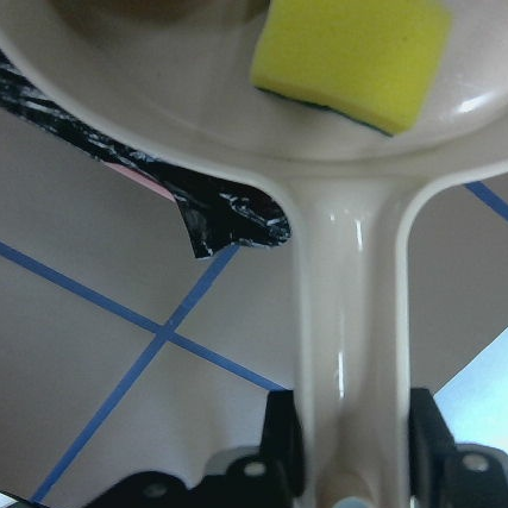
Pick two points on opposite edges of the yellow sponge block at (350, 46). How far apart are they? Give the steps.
True size ≈ 5.7 cm
Endpoints: (266, 19), (436, 75)
Apparent size = √((436 - 266)² + (75 - 19)²) = 179 px
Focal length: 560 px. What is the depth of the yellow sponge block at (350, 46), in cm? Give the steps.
Depth = focal length × true size / apparent size = 560 × 5.7 / 179 = 17.8 cm
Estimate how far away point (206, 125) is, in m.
0.190
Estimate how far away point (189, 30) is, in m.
0.187
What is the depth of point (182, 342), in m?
0.450
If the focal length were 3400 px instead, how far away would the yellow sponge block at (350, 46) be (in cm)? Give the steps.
Depth = focal length × true size / apparent size = 3400 × 5.7 / 179 = 108.3 cm
